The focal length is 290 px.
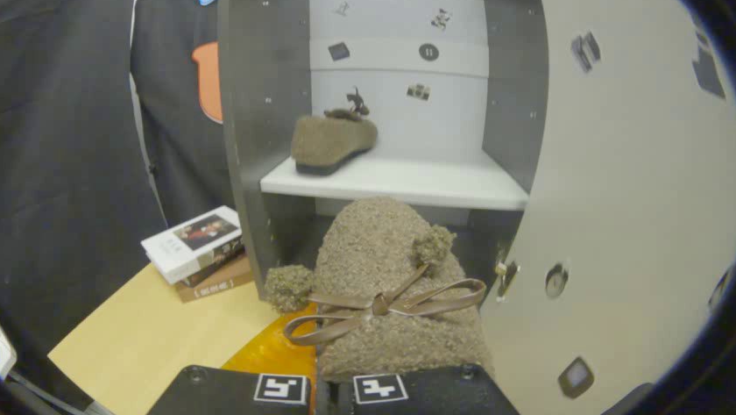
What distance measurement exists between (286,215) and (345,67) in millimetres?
341

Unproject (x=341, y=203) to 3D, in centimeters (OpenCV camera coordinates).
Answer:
(-6.1, -0.9, 65.6)

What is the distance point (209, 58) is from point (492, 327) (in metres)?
1.006

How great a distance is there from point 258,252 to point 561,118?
0.414 meters

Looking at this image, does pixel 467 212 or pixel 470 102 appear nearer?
pixel 470 102

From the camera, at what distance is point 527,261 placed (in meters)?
0.290

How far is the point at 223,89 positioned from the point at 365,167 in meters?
0.232

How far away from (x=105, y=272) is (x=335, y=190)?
1.020m

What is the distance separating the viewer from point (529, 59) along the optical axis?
0.293m

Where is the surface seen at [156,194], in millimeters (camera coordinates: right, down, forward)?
(-798, -49, 877)

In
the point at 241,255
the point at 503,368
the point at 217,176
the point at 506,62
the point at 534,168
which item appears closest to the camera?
the point at 503,368

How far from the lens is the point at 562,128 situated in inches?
8.82

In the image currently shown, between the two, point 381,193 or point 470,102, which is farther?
point 470,102

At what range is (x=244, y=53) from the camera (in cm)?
26.6

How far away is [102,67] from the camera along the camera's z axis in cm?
51.4

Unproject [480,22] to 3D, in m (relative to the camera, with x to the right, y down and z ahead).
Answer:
(0.240, -0.406, 0.418)

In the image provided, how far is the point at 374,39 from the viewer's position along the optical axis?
1.514 feet

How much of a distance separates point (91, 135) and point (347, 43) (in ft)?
2.822

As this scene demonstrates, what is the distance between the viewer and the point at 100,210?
0.654 metres

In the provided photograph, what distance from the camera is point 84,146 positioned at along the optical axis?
55.4 centimetres

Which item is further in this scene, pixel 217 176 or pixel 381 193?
pixel 217 176

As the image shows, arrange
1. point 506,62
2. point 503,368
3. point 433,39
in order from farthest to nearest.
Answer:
point 433,39 → point 506,62 → point 503,368

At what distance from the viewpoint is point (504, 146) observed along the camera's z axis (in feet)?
1.418
